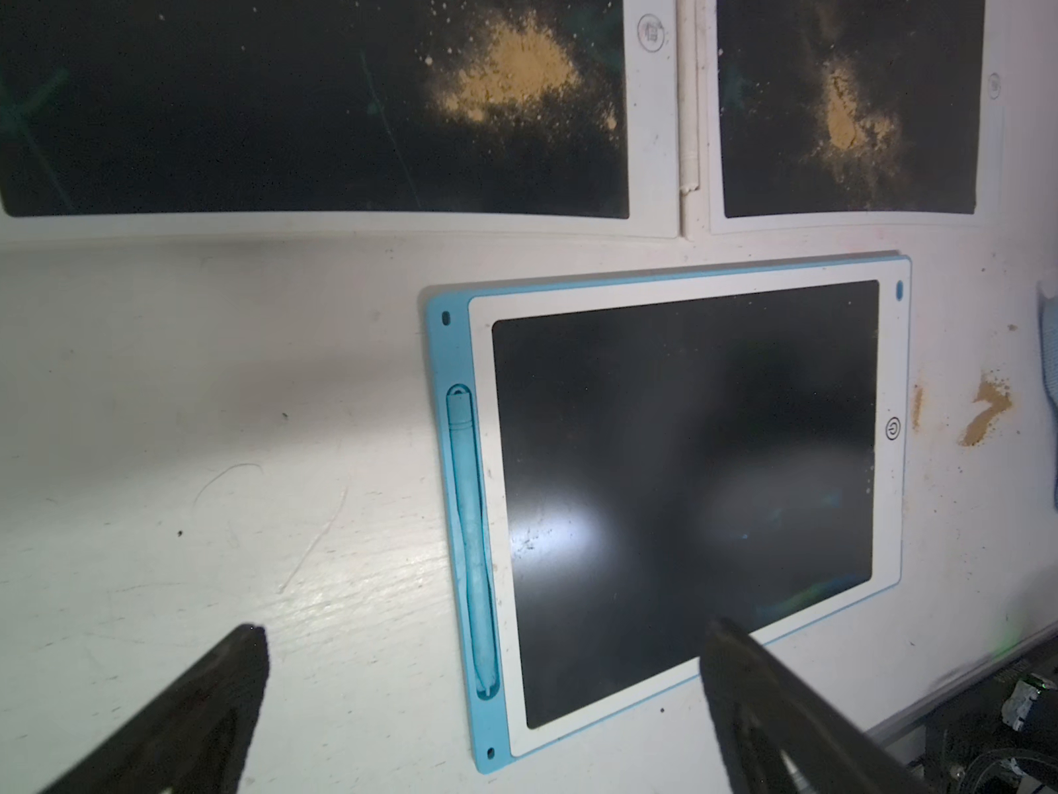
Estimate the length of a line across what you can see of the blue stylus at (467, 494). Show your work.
True span ~ 12.6 cm
Edge pixels: (457, 385), (488, 696)
Span in pixels = sqrt((488 - 457)**2 + (696 - 385)**2) = 313 px
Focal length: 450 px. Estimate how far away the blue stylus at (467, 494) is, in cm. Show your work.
Depth = focal length * true span / span in pixels = 450 * 12.6 / 313 = 18.1 cm
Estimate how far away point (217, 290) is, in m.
0.14
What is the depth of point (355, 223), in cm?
15.6
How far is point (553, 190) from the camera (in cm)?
18.0
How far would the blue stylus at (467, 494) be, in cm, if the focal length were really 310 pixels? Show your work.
Depth = focal length * true span / span in pixels = 310 * 12.6 / 313 = 12.5 cm
